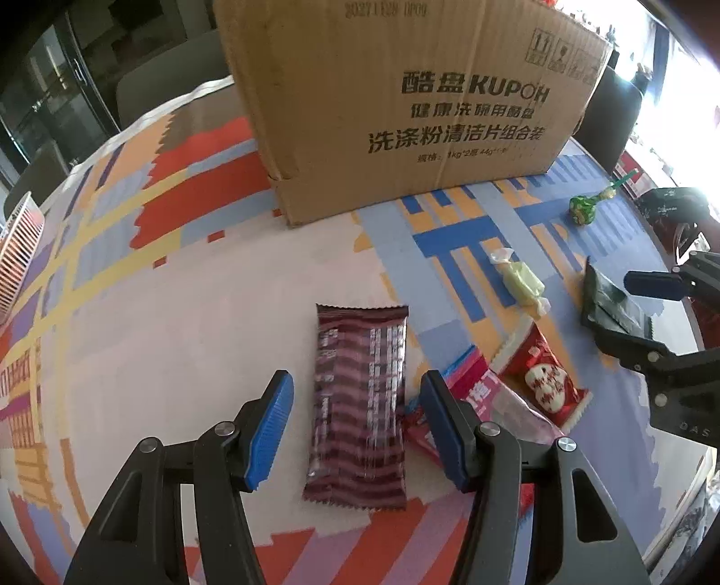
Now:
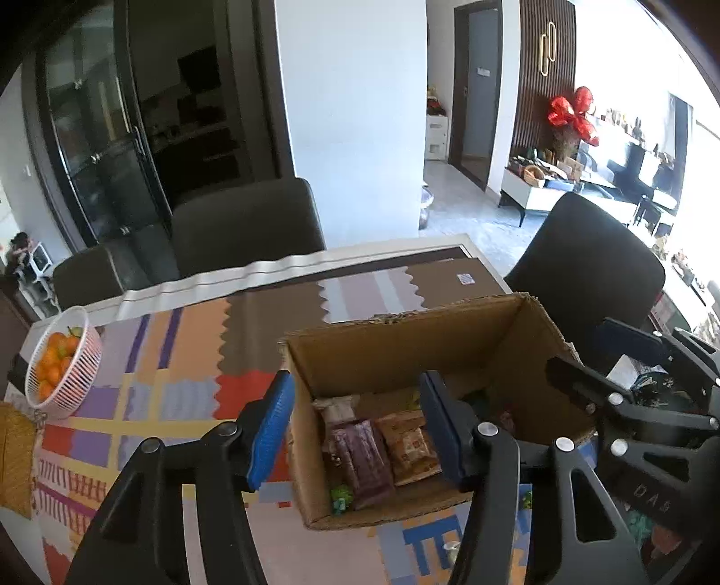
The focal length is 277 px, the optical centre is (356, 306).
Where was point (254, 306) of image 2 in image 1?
[201, 106]
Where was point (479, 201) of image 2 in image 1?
hidden
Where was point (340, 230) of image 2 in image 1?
hidden
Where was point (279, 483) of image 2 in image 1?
[214, 214]
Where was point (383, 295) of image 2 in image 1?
hidden
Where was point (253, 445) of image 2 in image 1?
on the gripper
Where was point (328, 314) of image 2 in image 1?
hidden
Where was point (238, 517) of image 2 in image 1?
on the gripper
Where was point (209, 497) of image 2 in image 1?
on the gripper
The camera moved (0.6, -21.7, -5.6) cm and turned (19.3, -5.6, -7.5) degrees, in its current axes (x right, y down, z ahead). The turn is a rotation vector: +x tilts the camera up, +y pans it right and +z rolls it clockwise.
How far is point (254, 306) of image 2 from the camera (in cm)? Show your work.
Same point in image 1: (201, 106)
Lens distortion: too large to triangulate
Depth: about 45.1 cm
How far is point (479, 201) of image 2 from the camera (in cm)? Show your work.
Same point in image 1: hidden, so can't triangulate
Depth: about 229.5 cm
